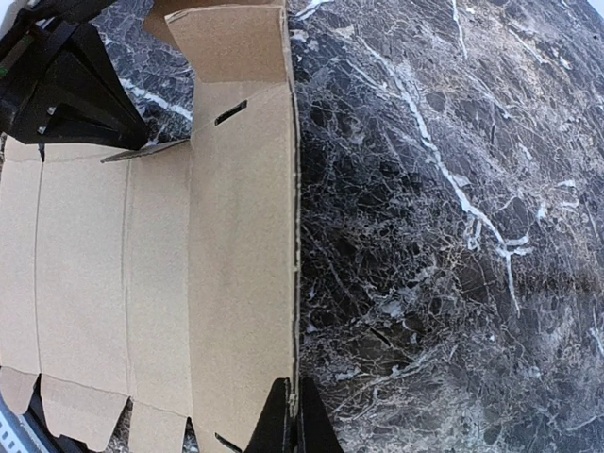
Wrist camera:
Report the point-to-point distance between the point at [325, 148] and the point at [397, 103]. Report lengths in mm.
62 millimetres

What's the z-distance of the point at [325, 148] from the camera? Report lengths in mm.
201 millimetres

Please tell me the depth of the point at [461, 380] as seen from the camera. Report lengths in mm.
180 millimetres

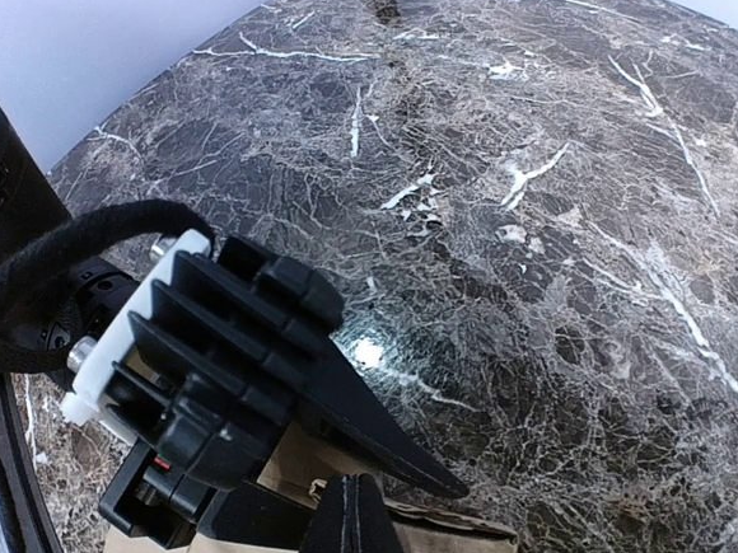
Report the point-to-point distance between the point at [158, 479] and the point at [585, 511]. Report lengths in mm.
163 millimetres

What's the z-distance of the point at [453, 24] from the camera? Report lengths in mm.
360 millimetres

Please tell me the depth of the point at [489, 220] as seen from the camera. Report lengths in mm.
238 millimetres

